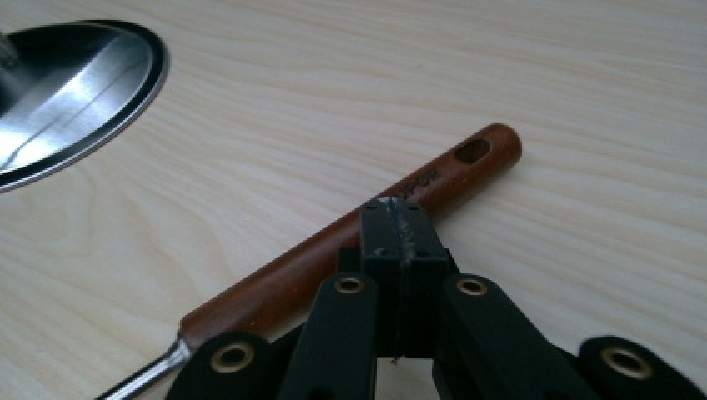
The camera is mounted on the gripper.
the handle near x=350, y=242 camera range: 0.097 m
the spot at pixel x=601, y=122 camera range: 0.148 m
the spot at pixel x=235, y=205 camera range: 0.141 m
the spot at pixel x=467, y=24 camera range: 0.199 m
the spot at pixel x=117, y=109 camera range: 0.180 m
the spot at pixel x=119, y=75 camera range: 0.195 m
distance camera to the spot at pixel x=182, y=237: 0.134 m
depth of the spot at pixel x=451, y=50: 0.187 m
